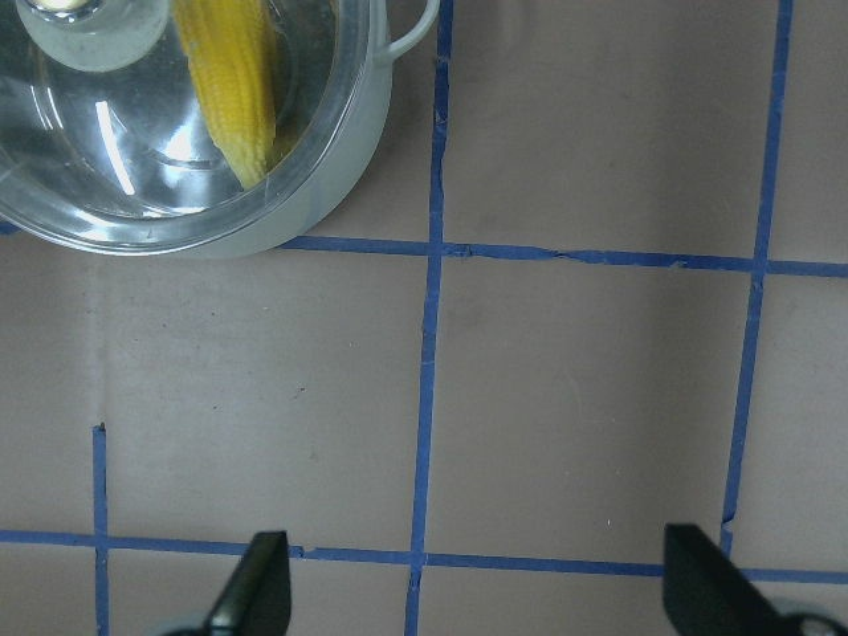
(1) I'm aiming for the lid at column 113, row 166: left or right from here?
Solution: Left
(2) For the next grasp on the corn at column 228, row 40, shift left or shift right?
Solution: Left
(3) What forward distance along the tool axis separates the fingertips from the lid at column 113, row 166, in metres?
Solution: 0.248 m
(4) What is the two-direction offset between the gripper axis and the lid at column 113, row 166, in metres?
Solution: Left 0.213 m / up 0.128 m
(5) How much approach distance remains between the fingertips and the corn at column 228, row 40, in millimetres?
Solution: 207 mm
